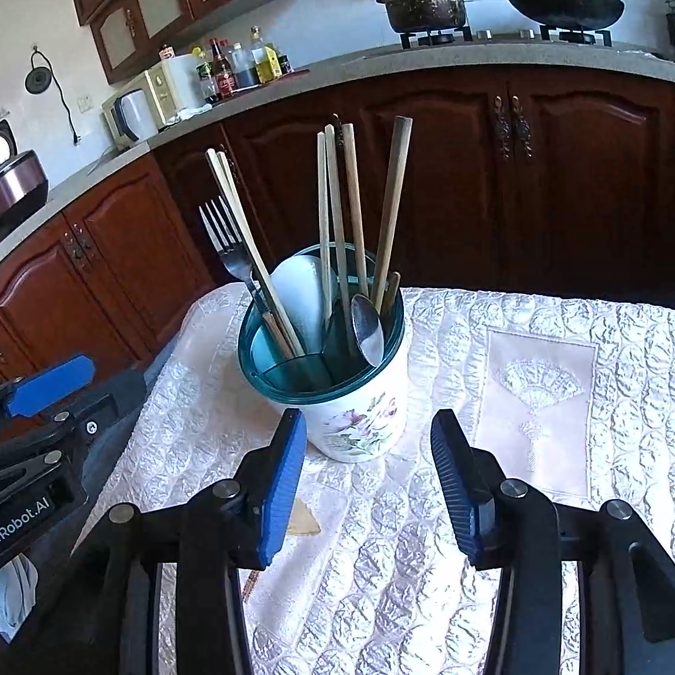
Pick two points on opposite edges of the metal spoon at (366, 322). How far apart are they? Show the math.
Real span ≈ 4.2 cm
Opposite edges: (360, 293), (375, 365)
Apparent span = √((375 - 360)² + (365 - 293)²) = 74 px
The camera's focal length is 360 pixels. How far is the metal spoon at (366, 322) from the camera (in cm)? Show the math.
Depth = focal length × real span / apparent span = 360 × 4.2 / 74 = 20.4 cm
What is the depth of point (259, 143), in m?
0.923
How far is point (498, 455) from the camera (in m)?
0.262
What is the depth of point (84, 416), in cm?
10.9
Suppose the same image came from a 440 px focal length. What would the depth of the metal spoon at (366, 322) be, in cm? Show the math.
Depth = focal length × real span / apparent span = 440 × 4.2 / 74 = 25.0 cm
